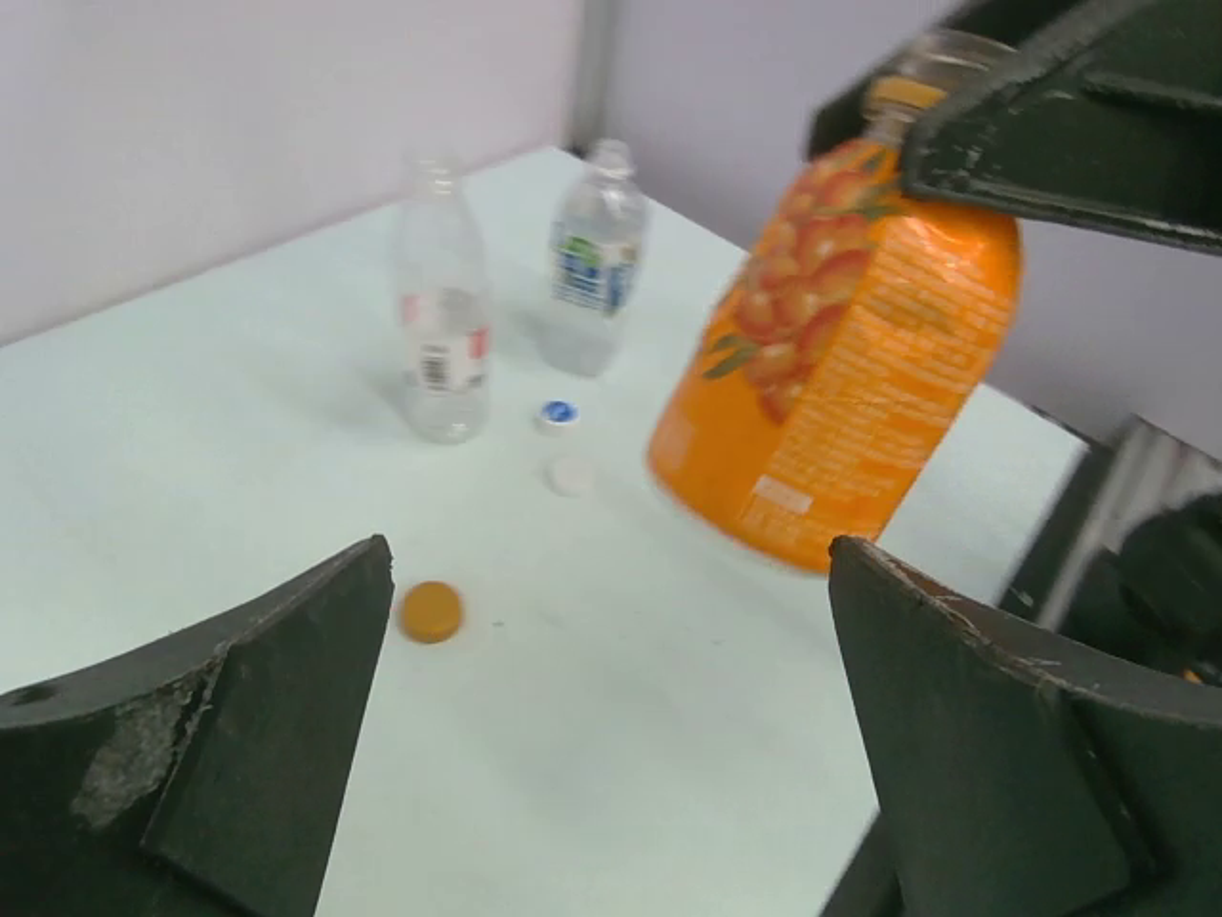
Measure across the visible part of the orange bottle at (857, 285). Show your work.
Real size ~ 5.5 cm
Edges: (766, 229), (987, 365)
Apparent size = sqrt((987 - 766)**2 + (365 - 229)**2) = 259 px
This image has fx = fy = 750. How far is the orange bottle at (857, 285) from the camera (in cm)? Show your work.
Distance from the camera = focal length * real size / apparent size = 750 * 5.5 / 259 = 15.9 cm
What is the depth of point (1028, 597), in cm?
57.0
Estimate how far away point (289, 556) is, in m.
0.500
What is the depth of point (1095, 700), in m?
0.070
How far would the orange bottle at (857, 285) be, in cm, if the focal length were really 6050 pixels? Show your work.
Distance from the camera = focal length * real size / apparent size = 6050 * 5.5 / 259 = 128.5 cm
